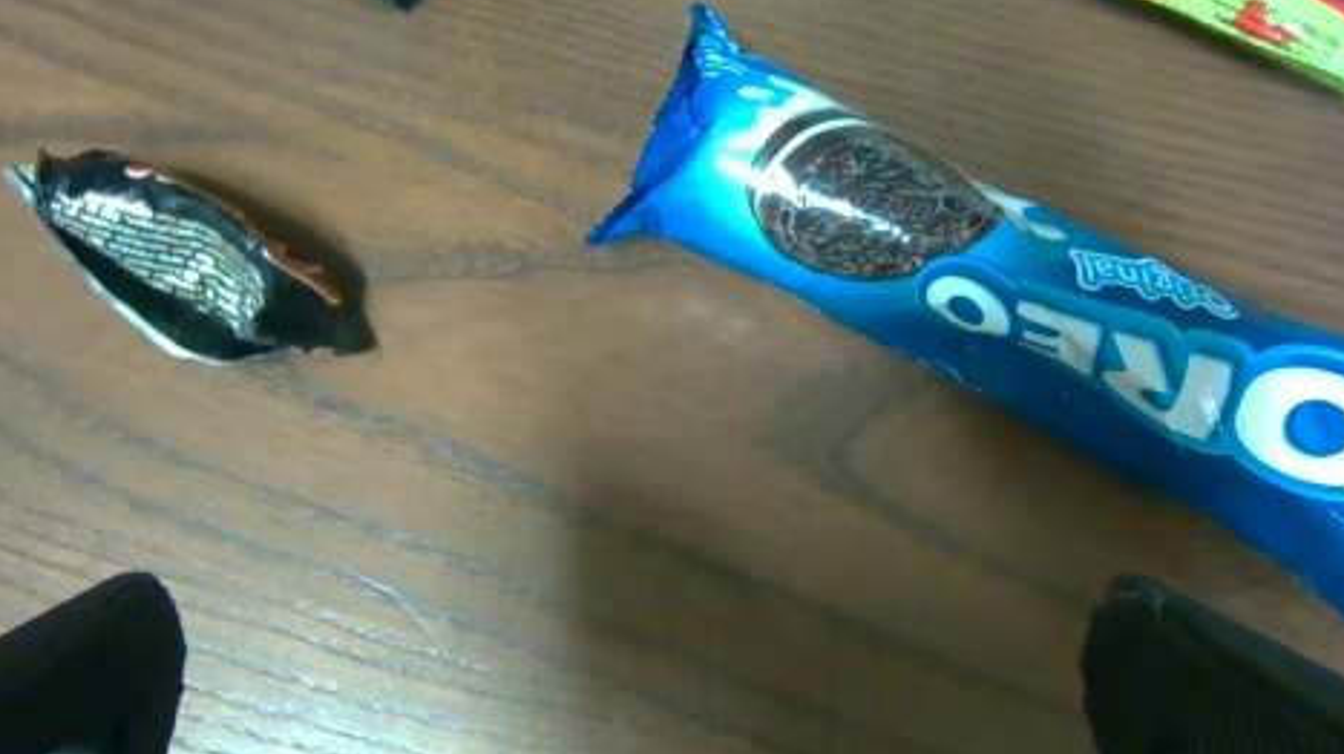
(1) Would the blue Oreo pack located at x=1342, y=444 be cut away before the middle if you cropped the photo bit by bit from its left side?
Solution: no
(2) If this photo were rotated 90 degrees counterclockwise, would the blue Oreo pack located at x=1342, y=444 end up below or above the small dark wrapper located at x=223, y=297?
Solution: above
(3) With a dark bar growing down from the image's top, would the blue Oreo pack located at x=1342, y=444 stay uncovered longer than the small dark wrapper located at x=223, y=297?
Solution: yes
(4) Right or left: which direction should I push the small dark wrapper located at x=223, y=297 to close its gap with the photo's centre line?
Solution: right
